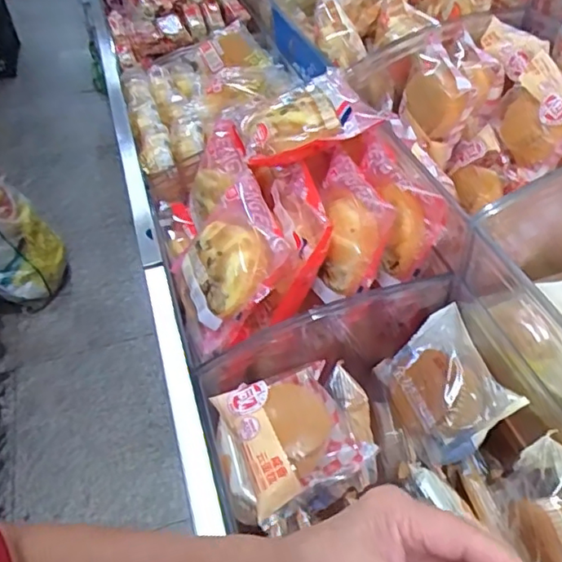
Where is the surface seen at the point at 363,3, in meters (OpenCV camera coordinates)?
(0.113, -0.379, 0.798)

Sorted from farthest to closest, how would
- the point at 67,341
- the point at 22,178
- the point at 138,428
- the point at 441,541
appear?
1. the point at 22,178
2. the point at 67,341
3. the point at 138,428
4. the point at 441,541

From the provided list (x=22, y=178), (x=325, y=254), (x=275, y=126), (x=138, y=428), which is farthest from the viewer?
(x=22, y=178)

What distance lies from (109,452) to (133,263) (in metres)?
0.71

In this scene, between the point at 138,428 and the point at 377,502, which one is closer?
the point at 377,502

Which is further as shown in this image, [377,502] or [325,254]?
[325,254]

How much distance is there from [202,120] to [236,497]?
482 millimetres

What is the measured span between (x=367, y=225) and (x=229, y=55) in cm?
44.3

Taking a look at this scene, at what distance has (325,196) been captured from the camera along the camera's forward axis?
579 mm

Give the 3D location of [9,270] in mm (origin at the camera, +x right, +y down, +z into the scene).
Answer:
(-815, -32, 1766)

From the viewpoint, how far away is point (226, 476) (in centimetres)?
48.2

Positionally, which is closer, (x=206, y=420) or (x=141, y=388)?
(x=206, y=420)

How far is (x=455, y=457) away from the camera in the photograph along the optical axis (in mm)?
471

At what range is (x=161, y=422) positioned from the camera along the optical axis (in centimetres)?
154.6

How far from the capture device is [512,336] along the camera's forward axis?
489 millimetres

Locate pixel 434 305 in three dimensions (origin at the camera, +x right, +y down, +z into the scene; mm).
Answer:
(141, 22, 536)

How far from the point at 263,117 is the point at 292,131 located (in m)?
0.04

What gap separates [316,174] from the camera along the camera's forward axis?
2.011 feet

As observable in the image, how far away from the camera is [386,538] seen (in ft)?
0.92

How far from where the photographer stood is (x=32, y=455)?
1.48 m

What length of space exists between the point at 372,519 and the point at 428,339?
0.26 meters

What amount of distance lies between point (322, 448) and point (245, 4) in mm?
845

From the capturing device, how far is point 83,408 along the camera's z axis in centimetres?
157.4
